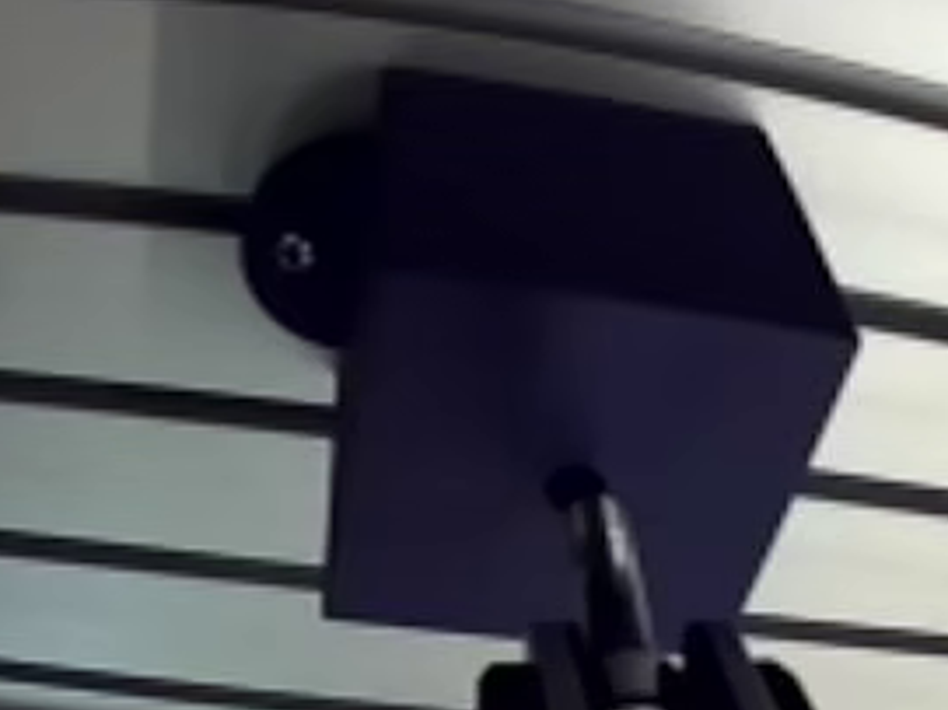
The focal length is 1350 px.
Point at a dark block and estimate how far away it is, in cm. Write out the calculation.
Location: (603, 323)
Edges: (354, 341), (828, 412)
Size in the image = √((828 - 354)² + (412 - 341)²) = 479 px
Actual size ≈ 7.5 cm
Depth = focal length × actual size / size in the image = 1350 × 7.5 / 479 = 21.1 cm
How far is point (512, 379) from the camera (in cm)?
20.1
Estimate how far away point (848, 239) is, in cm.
26.0
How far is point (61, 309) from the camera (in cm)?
27.6
